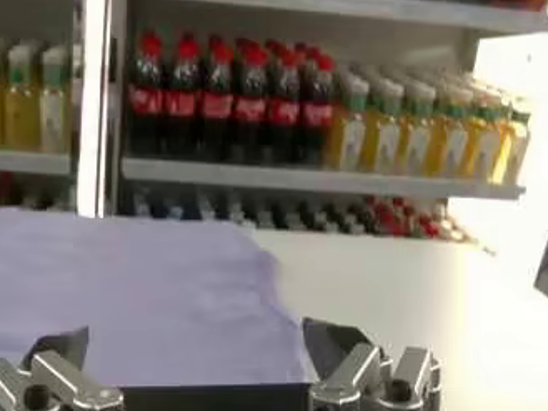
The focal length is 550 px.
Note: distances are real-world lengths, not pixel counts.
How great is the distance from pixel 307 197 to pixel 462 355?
3.347 feet

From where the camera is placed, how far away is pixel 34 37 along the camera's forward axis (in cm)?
130.4

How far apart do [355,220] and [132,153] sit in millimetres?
560

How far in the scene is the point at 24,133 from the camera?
3.457 ft

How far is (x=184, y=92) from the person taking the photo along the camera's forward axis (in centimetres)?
109.5

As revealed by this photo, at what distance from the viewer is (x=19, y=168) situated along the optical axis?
3.424 feet

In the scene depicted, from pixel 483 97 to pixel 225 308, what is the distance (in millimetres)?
971

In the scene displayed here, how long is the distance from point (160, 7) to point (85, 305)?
3.514ft

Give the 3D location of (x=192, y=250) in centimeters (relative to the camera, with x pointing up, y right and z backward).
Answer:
(-4.5, -8.3, -54.9)

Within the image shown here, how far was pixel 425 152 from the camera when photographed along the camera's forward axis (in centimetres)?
122.7

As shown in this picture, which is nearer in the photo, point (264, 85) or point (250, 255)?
point (250, 255)

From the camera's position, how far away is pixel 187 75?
109.2cm

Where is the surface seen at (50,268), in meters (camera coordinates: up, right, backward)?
(-0.056, -0.198, -0.464)

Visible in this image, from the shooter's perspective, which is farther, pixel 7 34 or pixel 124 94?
pixel 7 34

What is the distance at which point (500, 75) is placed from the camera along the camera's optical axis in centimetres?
148.4

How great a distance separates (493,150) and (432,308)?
830 millimetres

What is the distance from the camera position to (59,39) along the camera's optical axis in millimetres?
1325

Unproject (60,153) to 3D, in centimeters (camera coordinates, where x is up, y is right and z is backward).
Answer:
(10.4, -42.8, -106.1)

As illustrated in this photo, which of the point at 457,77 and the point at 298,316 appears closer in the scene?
the point at 298,316

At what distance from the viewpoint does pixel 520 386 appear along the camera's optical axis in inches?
16.48

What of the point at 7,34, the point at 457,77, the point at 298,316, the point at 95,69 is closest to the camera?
the point at 298,316

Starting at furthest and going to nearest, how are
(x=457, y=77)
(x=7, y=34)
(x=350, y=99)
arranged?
(x=457, y=77) → (x=7, y=34) → (x=350, y=99)

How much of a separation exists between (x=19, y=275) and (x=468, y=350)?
1.219 ft
